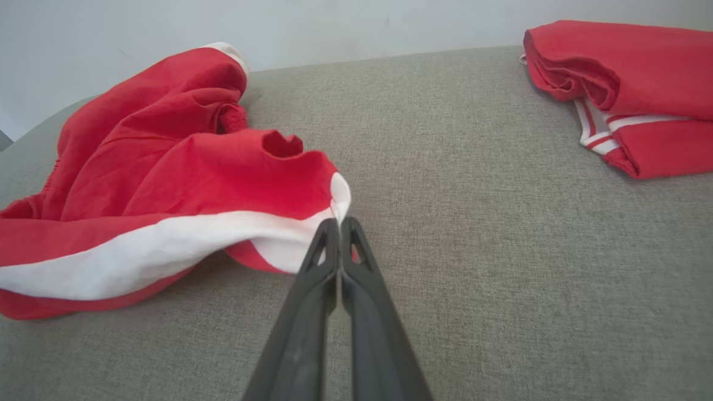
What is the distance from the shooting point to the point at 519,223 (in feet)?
0.53

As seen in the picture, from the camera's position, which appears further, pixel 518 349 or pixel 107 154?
pixel 107 154

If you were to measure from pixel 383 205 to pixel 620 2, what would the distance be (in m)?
0.47

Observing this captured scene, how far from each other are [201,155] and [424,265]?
13.3 centimetres

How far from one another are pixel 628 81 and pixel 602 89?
0.02m

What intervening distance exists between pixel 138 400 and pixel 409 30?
1.699 feet

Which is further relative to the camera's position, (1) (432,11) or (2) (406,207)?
(1) (432,11)

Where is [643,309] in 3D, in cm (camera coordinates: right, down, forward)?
(12.3, 4.7, 12.5)

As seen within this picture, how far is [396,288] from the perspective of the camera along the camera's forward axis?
0.495 feet

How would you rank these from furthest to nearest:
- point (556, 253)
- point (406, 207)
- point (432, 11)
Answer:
point (432, 11) > point (406, 207) > point (556, 253)

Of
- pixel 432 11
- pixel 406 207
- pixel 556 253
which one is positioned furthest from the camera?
pixel 432 11

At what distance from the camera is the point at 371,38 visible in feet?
1.56

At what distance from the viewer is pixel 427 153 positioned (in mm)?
205

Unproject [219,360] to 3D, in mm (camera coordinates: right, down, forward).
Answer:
(-68, 80, 146)

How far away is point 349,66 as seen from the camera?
341 mm

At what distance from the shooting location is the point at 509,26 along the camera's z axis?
1.399 ft

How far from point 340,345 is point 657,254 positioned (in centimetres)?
15.6

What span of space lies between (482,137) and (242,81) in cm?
21.7

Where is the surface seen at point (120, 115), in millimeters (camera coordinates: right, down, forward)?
(-192, -69, 232)

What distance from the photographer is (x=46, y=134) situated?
1.225 ft

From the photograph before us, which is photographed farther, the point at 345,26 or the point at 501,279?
the point at 345,26

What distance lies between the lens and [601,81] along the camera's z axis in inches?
6.98

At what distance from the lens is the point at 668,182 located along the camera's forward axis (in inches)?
6.35
